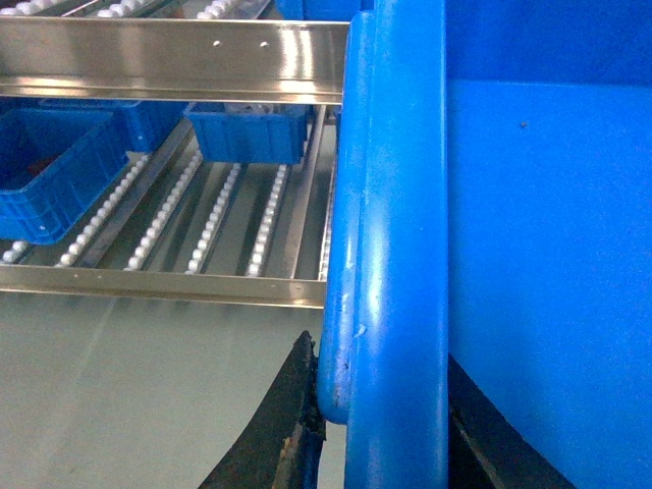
Compute the norm of the vector from the point at (422, 164) to the shelved blue box seen at (57, 169). Round it. Use a full sentence. -> From the point at (422, 164) to the shelved blue box seen at (57, 169) it is 115 cm.
Compute the norm of the vector from the point at (264, 128) to the point at (602, 107). Round it. Use a full sentence. -> From the point at (264, 128) to the point at (602, 107) it is 102 cm.
Compute the norm of the vector from the point at (360, 242) to the point at (439, 74). Round it. Use a full sentence. -> From the point at (360, 242) to the point at (439, 74) it is 4 cm.
Compute the norm of the vector from the point at (417, 268) to the point at (466, 469). Round it. Use a full sentence. -> From the point at (417, 268) to the point at (466, 469) it is 4 cm.
How far away from the viewer does the point at (417, 268) sit? Round it. Use a full sentence. -> From where the picture was taken, the point at (417, 268) is about 7 cm away.
